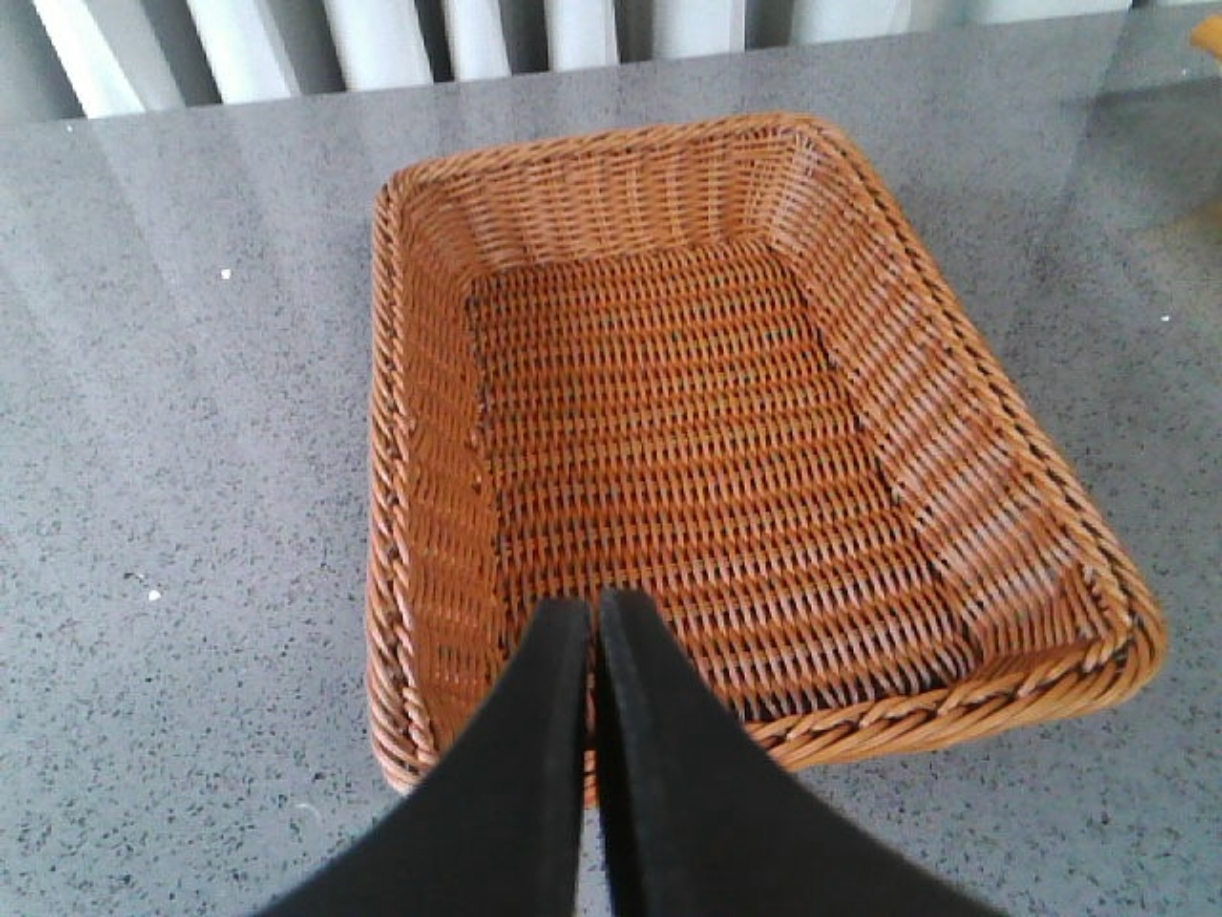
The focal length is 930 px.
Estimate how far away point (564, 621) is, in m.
0.104
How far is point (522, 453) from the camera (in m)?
0.411
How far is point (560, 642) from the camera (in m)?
0.098
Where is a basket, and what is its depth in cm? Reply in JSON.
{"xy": [680, 367], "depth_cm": 44.3}
